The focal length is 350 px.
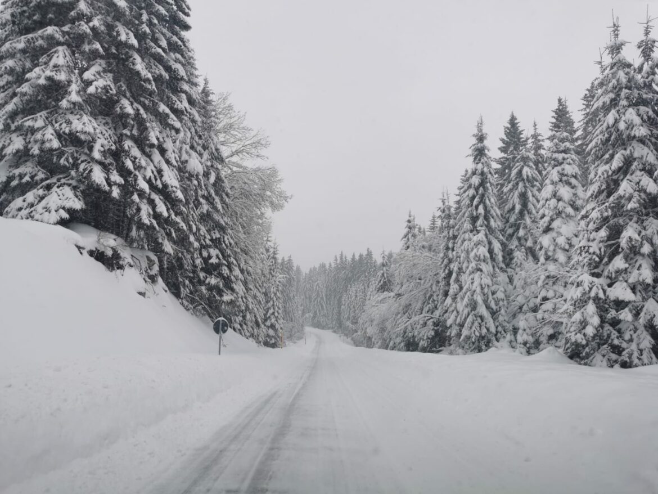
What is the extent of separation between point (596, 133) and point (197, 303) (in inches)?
726

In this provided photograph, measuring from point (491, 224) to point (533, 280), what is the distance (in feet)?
12.8

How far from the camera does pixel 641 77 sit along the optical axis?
12125 millimetres

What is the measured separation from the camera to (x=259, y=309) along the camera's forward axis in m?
28.2

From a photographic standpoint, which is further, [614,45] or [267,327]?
[267,327]

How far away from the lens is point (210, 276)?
17.7m

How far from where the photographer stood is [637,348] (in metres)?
10.6

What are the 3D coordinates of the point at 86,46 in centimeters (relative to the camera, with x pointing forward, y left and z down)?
(1145, 784, -649)

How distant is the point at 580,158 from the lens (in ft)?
85.3

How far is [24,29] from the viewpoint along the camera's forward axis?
1196 centimetres

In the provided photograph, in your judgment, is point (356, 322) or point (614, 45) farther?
point (356, 322)

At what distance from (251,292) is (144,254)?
11.4 m

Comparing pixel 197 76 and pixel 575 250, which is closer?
pixel 575 250

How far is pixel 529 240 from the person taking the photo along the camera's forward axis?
2025 centimetres

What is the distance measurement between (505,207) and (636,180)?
1101 centimetres

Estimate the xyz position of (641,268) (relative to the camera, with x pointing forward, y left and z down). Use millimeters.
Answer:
(10742, -9485, 657)

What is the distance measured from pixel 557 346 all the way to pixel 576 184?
26.1 feet

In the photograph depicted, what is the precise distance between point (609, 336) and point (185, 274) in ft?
55.5

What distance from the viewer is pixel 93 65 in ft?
38.1

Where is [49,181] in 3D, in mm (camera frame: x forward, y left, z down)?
(10484, 8274, -1941)

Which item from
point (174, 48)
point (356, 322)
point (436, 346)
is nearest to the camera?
point (174, 48)

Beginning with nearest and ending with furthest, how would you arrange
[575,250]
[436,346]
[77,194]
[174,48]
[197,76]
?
[77,194], [575,250], [174,48], [197,76], [436,346]

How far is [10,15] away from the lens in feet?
38.3
